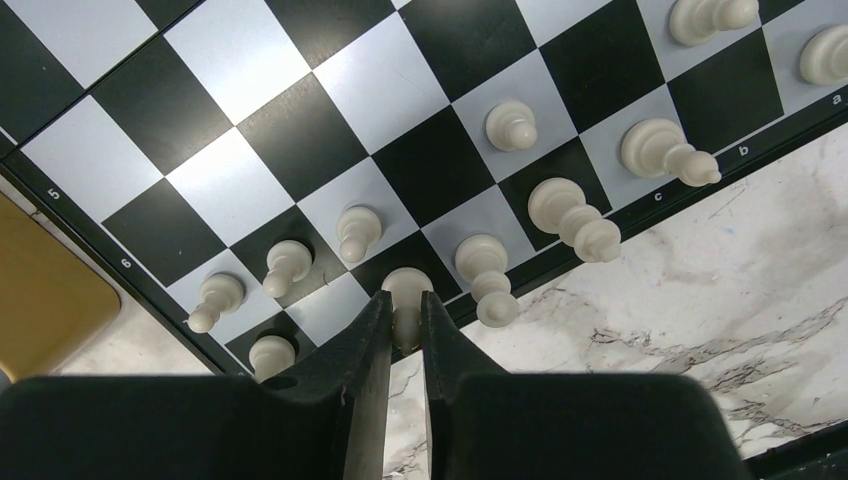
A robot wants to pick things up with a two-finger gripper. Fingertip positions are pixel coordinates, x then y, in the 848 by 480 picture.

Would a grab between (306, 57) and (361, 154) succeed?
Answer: No

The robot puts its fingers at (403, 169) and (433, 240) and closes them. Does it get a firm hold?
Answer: No

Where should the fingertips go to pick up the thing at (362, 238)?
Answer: [[308, 215], [405, 245]]

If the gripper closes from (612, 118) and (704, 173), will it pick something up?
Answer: Yes

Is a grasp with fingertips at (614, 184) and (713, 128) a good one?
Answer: Yes

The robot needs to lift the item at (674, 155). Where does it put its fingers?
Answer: [[625, 201], [686, 93]]

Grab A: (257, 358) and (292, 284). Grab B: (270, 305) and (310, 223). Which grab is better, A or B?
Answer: B

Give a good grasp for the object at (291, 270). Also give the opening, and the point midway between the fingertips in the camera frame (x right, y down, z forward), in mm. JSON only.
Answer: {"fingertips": [[259, 291], [313, 234]], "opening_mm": 32, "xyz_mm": [-51, 7, 155]}

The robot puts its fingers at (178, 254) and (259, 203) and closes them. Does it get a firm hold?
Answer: No

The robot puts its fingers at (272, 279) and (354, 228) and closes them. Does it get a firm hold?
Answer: No

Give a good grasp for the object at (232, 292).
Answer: [[183, 313], [257, 283]]

